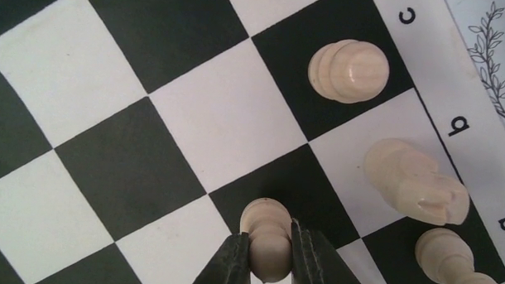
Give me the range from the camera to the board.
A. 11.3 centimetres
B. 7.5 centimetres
A.
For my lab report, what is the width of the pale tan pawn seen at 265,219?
1.0 centimetres
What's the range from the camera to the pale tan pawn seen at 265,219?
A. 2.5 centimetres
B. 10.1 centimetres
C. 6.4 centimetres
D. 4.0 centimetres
B.
